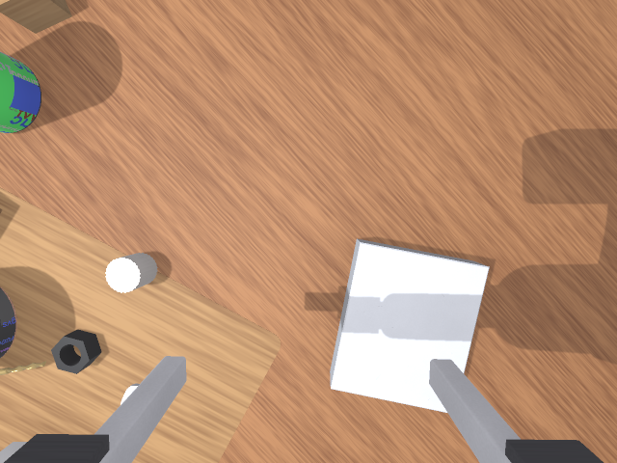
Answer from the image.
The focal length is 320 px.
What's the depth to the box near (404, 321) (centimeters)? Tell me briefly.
From the lens, the box near (404, 321) is about 21.1 cm away.
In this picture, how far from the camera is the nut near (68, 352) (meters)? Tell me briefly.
From the lens, the nut near (68, 352) is about 0.244 m away.
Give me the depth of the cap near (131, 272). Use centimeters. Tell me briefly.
The cap near (131, 272) appears at a camera distance of 21.9 cm.
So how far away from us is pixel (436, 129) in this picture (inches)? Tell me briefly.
Pixel (436, 129) sits 8.8 in from the camera.
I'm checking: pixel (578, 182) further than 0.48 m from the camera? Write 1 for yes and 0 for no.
0
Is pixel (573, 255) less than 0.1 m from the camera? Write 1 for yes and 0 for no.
0
